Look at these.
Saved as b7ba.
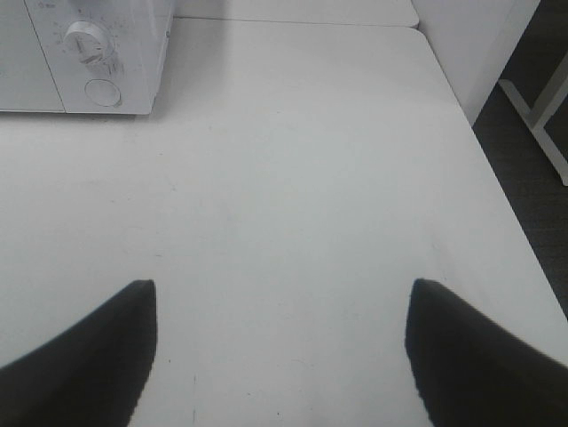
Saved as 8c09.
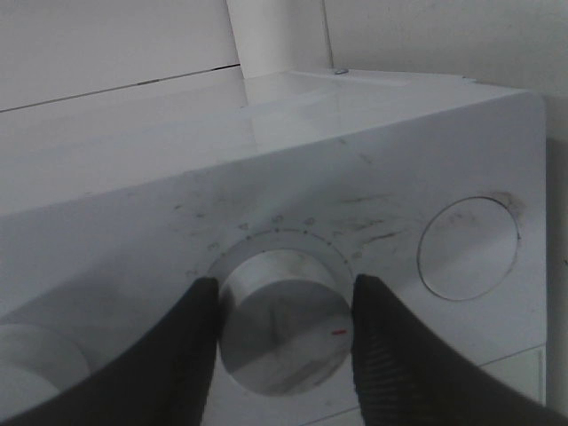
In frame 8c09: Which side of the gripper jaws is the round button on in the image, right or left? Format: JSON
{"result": "right"}
